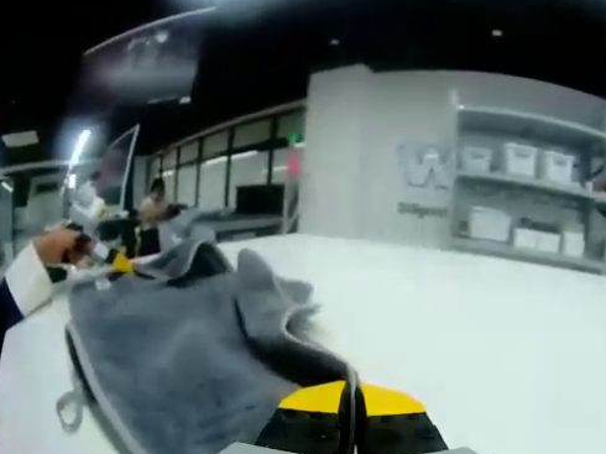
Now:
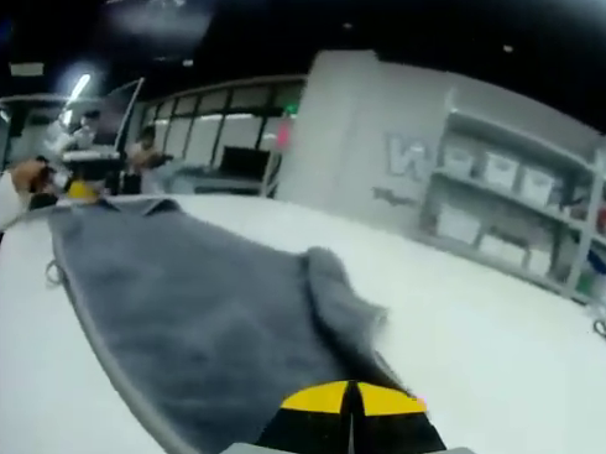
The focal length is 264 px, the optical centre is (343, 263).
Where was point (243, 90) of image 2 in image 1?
[243, 127]
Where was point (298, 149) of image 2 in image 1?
[313, 176]
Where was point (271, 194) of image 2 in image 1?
[293, 228]
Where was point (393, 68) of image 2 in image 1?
[390, 77]
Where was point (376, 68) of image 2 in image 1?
[372, 80]
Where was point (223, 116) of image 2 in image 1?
[228, 157]
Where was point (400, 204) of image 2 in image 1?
[427, 215]
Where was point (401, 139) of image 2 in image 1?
[414, 148]
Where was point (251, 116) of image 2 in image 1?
[257, 152]
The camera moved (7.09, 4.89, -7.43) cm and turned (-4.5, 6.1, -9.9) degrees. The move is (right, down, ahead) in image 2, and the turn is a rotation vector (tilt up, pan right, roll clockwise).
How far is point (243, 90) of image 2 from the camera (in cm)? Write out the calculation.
Same point in image 1: (243, 127)
Lens distortion: too large to triangulate
Depth by eye ≈ 351.8 cm
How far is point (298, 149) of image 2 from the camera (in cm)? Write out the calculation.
Same point in image 1: (313, 176)
Lens distortion: too large to triangulate
Depth by eye ≈ 276.5 cm
